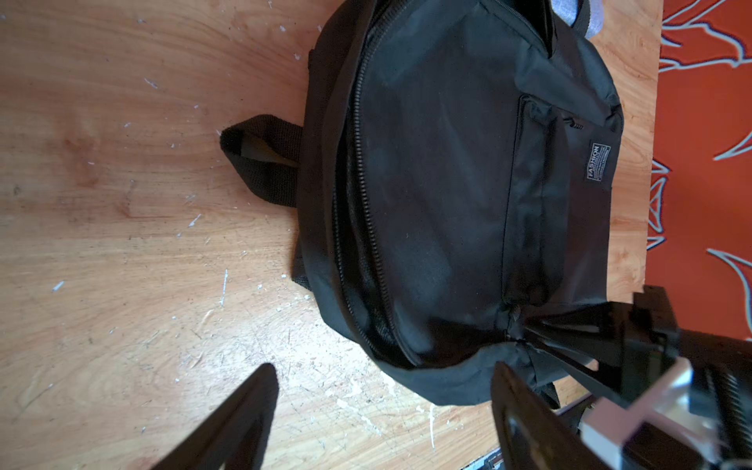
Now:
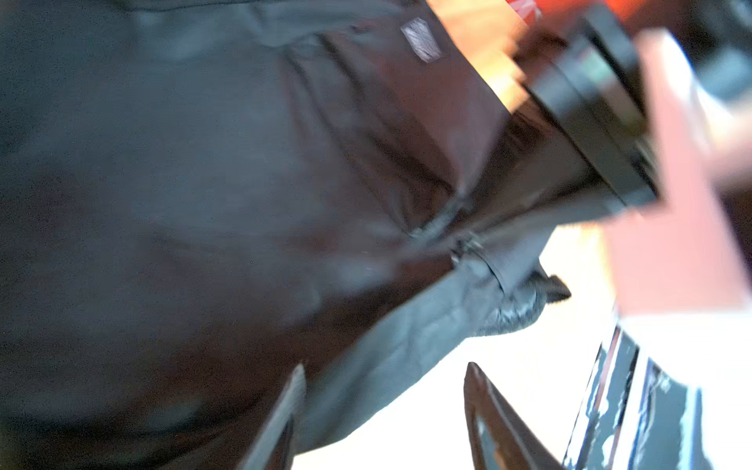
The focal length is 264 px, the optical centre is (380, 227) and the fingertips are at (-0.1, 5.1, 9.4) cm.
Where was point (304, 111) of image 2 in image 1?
[505, 158]
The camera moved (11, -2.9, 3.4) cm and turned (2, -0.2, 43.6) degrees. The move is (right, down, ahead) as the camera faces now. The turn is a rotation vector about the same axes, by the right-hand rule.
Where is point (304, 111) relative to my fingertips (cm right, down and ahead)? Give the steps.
Match in image 1: (505, 158)
Lens distortion: small
Corrected for the turn = (505, 158) rotated by (-2, 0.2, -43.6) degrees = (427, 100)
Parallax in x = 427 - 304 = 123 px
Pixels from centre = 427 - 380 = 47 px
Depth = (focal length * move right - pixels from centre * move ahead) / parallax = (264 * 11 - 47 * 3.4) / 123 = (2904 - 159.8) / 123 = 2744.2 / 123 = 22.3 cm
Right of the camera ~ -6.4 cm
Down from the camera ~ -9.1 cm
Offset = (right, down, depth) - fingertips = (-6.4, -9.1, 22.3) - (-0.1, 5.1, 9.4) = (-6.3, -14.2, 12.9) cm
Between the fingers? no
